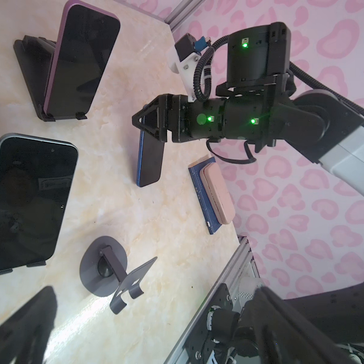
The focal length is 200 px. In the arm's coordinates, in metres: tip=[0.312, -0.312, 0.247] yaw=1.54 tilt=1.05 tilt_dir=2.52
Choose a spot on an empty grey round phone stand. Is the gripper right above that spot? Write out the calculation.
Empty grey round phone stand: pixel (105, 266)
Spot straight below the gripper: (20, 274)
Error right in the image ≈ 0.116 m
Error up in the image ≈ 0.007 m
Image right, in the arm's axes = (cos(yaw), sin(yaw)) = (cos(1.54), sin(1.54)) = (0.031, 1.000)
Image up, in the arm's axes = (-sin(yaw), cos(yaw)) = (-1.000, 0.031)
Move = error right × image right + error up × image up = 0.116 × (0.031, 1.000) + 0.007 × (-1.000, 0.031) = (-0.003, 0.116) m
Target = tip + move = (0.312, -0.312) + (-0.003, 0.116) = (0.309, -0.196) m
Length of the move = √((-0.003)² + 0.116²) = 0.116 m
Lined up (within 0.02 m)? 0.116 ≥ 0.02, so no
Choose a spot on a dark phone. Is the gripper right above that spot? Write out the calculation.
Dark phone: pixel (28, 204)
Spot straight below the gripper: (20, 274)
Error right in the image ≈ -0.022 m (as if seen from straight overhead; perspective puts the point's pixel right of the landing spot)
Error up in the image ≈ 0.067 m
Image right, in the arm's axes = (cos(yaw), sin(yaw)) = (cos(1.54), sin(1.54)) = (0.031, 1.000)
Image up, in the arm's axes = (-sin(yaw), cos(yaw)) = (-1.000, 0.031)
Move = error right × image right + error up × image up = -0.022 × (0.031, 1.000) + 0.067 × (-1.000, 0.031) = (-0.068, -0.020) m
Target = tip + move = (0.312, -0.312) + (-0.068, -0.020) = (0.244, -0.332) m
Length of the move = √((-0.068)² + (-0.020)²) = 0.071 m
Lined up (within 0.02 m)? 0.071 ≥ 0.02, so no
